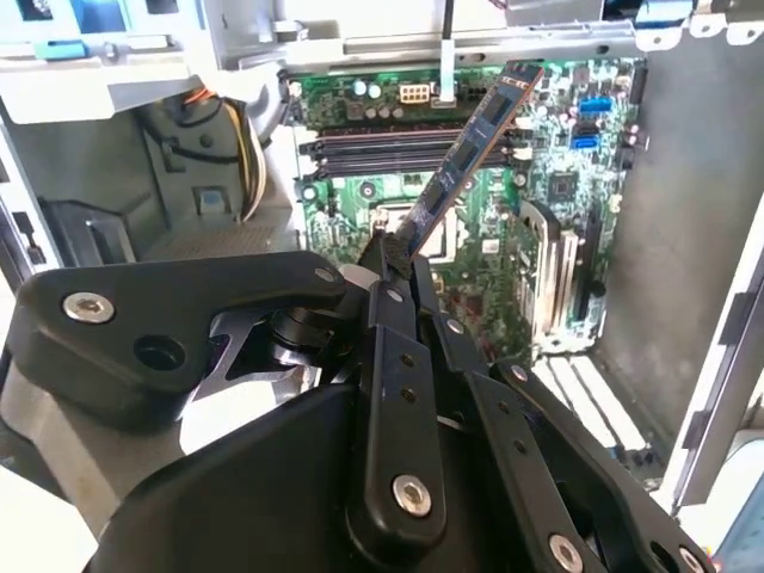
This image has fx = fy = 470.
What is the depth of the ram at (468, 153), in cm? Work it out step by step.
Real size ~ 7.0 cm
Endpoints: (402, 254), (528, 63)
Size in the image = sqrt((528 - 402)**2 + (254 - 63)**2) = 229 px
Distance from the camera = focal length * real size / size in the image = 470 * 7.0 / 229 = 14.4 cm
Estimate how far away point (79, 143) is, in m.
0.246
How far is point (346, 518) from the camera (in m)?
0.063
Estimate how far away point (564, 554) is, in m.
0.064
